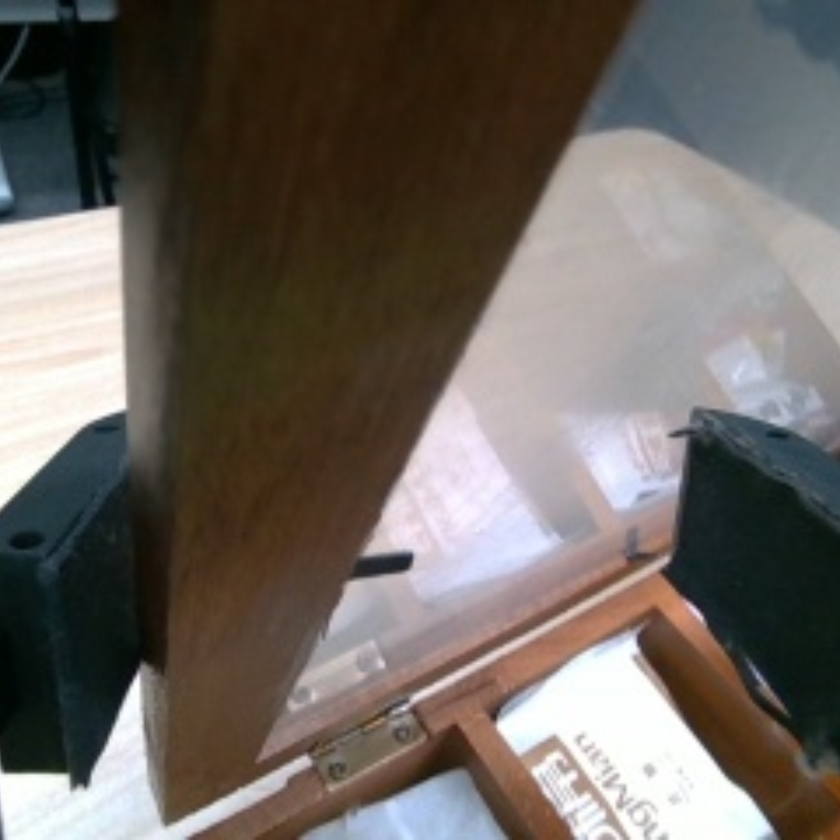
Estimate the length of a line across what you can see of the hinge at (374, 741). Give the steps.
True span ≈ 2.2 cm
Endpoints: (321, 771), (413, 720)
Apparent span = √((413 − 321)² + (771 − 720)²) = 105 px
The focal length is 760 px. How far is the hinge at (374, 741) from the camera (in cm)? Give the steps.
Depth = focal length × true span ÷ apparent span = 760 × 2.2 ÷ 105 = 15.9 cm
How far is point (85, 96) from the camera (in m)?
1.03
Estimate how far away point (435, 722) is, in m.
0.16
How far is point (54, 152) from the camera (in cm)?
173.7
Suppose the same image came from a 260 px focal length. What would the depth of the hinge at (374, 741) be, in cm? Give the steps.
Depth = focal length × true span ÷ apparent span = 260 × 2.2 ÷ 105 = 5.4 cm
